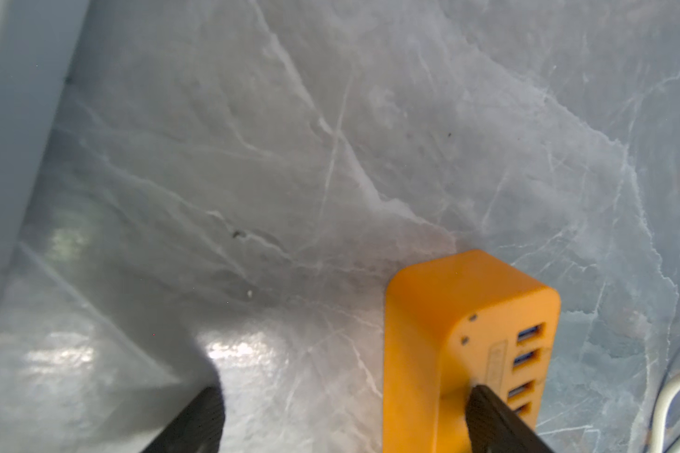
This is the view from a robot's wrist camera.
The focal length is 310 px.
- sideways alignment to the orange plastic power strip @ [423, 338]: 2.2 centimeters right
- Hand cam up/down from the gripper axis for the orange plastic power strip @ [423, 338]: Up
